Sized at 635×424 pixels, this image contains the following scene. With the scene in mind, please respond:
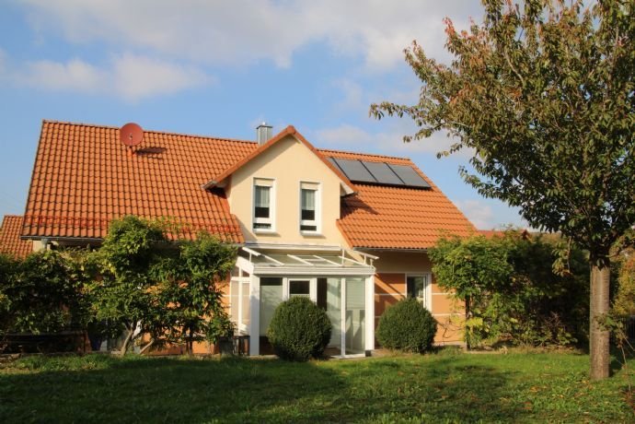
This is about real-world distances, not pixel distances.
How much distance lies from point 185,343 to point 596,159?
10183 mm

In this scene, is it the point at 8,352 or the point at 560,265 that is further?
the point at 8,352

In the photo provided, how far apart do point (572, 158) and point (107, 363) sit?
10.2 m

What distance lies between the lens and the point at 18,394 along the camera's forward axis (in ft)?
33.7

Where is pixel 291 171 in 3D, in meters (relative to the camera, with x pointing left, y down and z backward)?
(0.84, -1.28, -20.19)

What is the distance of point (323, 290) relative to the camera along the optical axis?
1884cm

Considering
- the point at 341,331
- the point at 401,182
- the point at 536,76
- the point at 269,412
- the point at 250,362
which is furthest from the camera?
the point at 401,182

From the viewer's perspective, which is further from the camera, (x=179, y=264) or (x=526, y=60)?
(x=179, y=264)

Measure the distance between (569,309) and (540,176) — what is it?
28.9 ft

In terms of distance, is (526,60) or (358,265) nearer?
(526,60)

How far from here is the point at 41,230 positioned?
1619 centimetres

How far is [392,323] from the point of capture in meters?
17.3

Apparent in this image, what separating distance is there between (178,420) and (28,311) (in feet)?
23.0

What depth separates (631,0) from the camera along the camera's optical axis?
10.4 metres

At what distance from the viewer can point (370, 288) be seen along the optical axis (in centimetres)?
1834

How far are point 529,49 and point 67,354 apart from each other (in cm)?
1184

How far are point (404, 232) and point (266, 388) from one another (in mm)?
10632

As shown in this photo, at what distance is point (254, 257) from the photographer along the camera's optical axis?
61.2 feet

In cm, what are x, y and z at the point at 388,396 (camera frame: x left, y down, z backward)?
(-119, 309, -1059)

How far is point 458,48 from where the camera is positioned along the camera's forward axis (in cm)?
1221

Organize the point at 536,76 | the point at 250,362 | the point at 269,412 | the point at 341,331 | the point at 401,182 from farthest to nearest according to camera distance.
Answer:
the point at 401,182
the point at 341,331
the point at 250,362
the point at 536,76
the point at 269,412

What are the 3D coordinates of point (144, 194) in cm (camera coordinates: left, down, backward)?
(515, -53, -1878)

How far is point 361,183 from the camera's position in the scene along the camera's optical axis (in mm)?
23172
